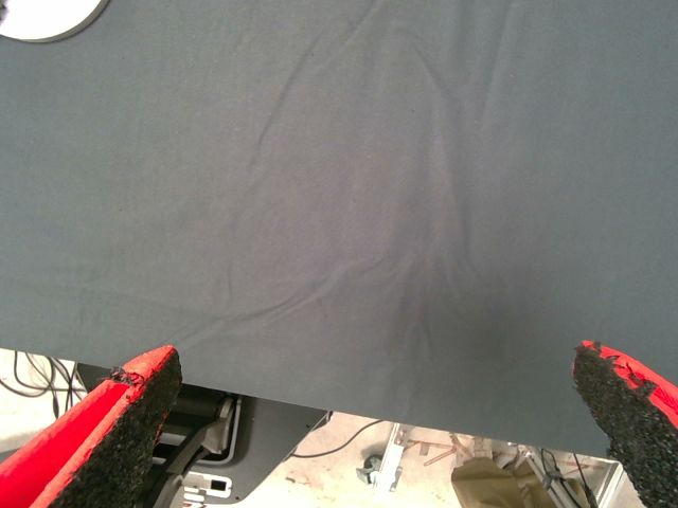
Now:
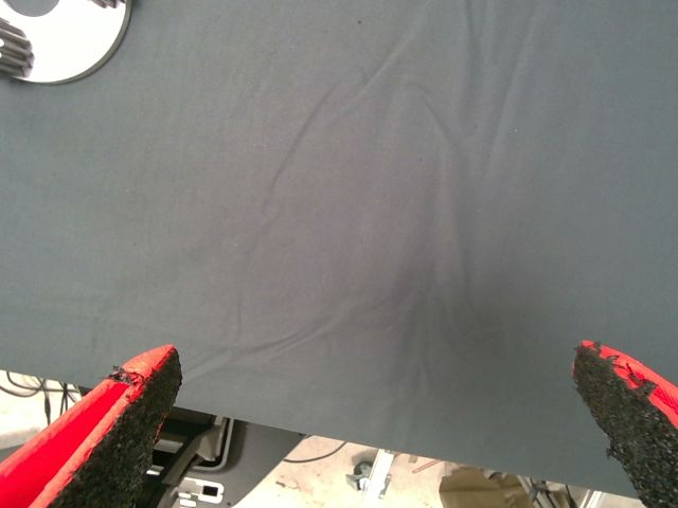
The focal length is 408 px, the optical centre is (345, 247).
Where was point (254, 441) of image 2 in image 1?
[261, 434]
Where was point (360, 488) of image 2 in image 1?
[371, 482]
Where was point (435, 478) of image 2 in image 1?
[447, 470]
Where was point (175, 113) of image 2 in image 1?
[156, 70]
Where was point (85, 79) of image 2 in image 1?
[66, 39]
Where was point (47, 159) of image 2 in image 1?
[26, 123]
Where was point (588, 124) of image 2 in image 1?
[588, 66]
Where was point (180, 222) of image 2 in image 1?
[166, 185]
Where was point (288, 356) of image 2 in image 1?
[282, 323]
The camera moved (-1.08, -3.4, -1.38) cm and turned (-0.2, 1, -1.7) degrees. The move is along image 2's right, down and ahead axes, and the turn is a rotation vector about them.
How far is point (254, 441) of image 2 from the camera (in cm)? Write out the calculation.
Match in image 1: (261, 434)
Lens distortion: small
Without the rotation = (261, 434) rotated by (0.2, -1, 1.7) degrees = (248, 430)
Parallax in y = 430 - 441 = -11 px
Pixels from centre = 430 - 247 = 183 px
Depth = (focal length * move down - pixels from centre * move ahead) / parallax = (408 * (-3.4) - 183 * (-1.38)) / (-11) = (-1387.2 - (-252.54)) / (-11) = -1134.66 / (-11) = 103.2 cm
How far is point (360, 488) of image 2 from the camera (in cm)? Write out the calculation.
Match in image 1: (371, 482)
Lens distortion: small
Without the rotation = (371, 482) rotated by (0.2, -1, 1.7) degrees = (357, 480)
Parallax in y = 480 - 488 = -8 px, too small to triangulate
Depth by eye: about 143.4 cm
